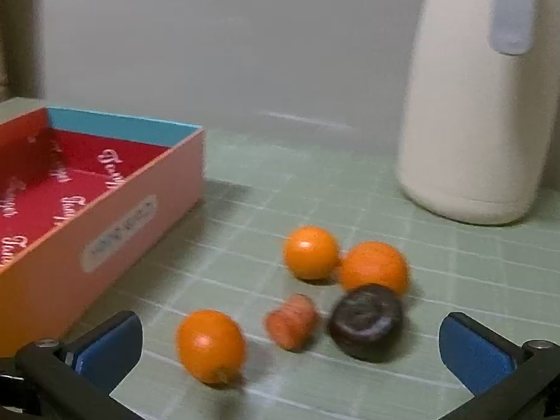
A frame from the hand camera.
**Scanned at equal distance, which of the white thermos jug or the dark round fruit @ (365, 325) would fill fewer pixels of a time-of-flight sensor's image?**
The dark round fruit

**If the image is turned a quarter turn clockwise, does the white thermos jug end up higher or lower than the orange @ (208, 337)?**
Lower

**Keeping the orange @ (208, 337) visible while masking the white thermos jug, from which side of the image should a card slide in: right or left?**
Right

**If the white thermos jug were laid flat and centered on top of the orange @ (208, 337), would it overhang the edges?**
Yes

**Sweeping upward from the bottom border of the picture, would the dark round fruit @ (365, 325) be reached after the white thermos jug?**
No

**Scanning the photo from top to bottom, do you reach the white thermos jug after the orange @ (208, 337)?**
No

